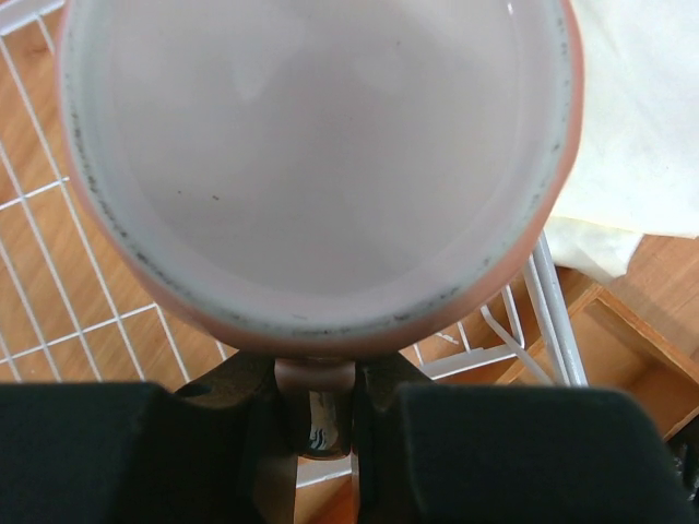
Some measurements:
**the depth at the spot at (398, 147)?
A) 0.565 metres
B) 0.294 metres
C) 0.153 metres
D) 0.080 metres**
D

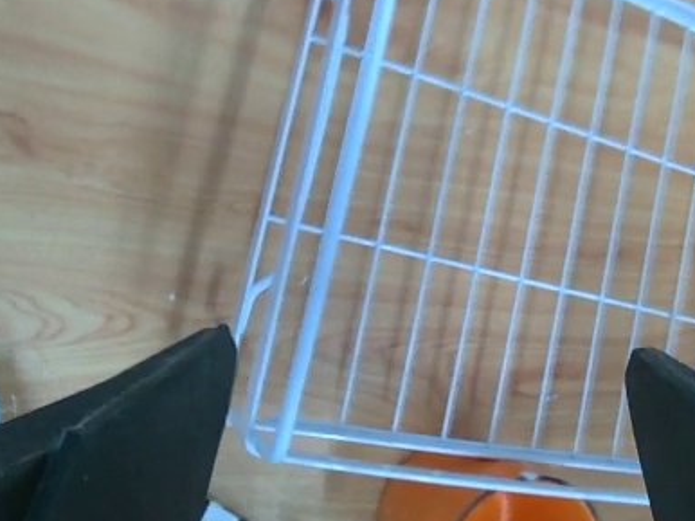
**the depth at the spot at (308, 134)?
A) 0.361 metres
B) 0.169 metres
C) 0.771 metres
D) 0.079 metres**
A

